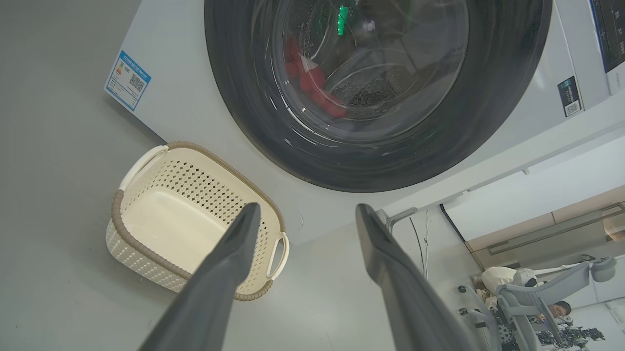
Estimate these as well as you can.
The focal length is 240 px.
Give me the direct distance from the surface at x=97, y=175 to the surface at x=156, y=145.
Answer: 134 mm
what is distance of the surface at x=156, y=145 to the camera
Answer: 517 mm
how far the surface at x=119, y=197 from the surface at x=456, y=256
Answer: 3059 mm
